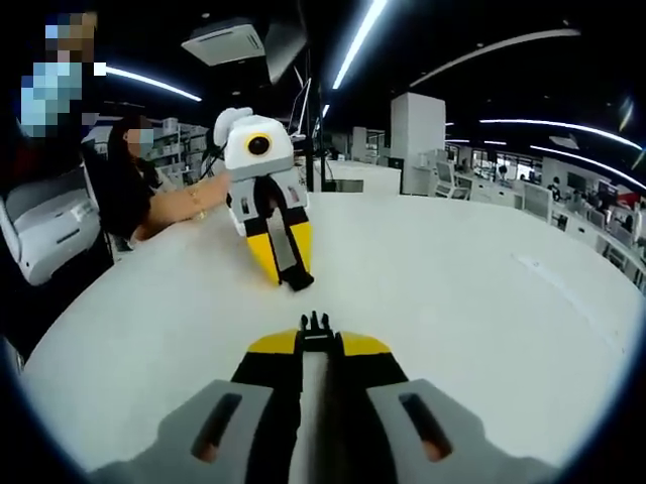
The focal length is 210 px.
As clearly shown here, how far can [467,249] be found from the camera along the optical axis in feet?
0.84

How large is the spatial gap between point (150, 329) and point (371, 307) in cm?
17.6

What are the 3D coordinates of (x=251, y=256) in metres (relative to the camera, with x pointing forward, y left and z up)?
(0.232, 0.080, -0.019)

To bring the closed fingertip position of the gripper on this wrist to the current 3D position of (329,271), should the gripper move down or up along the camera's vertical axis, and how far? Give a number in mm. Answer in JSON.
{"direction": "up", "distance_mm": 24}

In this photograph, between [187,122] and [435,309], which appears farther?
[187,122]

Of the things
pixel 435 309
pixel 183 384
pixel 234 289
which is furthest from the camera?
pixel 234 289

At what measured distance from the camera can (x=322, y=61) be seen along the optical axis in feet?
9.77

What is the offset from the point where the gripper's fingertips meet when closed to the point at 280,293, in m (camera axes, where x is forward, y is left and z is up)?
(0.044, 0.046, 0.010)

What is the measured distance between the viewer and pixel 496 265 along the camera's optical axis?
0.677ft

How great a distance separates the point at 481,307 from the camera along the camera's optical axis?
142mm

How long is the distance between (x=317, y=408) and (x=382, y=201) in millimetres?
502

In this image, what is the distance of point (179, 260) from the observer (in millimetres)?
215

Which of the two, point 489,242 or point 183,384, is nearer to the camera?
point 183,384

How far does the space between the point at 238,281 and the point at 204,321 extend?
5.7 cm

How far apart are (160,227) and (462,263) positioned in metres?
0.49

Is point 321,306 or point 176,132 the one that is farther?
point 176,132

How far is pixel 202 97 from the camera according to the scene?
3.55 metres

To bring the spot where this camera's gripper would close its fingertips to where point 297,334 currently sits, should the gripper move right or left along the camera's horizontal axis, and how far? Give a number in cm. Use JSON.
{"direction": "left", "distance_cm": 2.6}

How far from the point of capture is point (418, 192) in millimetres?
4456

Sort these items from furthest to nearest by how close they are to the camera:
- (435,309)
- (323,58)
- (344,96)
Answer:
(344,96), (323,58), (435,309)

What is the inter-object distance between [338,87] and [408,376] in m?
5.63

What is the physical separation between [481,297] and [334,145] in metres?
6.06

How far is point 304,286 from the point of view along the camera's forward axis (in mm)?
177

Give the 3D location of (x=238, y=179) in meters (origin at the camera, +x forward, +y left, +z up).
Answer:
(0.232, 0.099, 0.071)

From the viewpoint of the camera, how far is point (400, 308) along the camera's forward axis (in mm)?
153

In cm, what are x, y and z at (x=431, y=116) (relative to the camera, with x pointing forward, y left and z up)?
(393.6, -258.6, 292.5)

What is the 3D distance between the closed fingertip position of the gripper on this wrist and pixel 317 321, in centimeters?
2.0
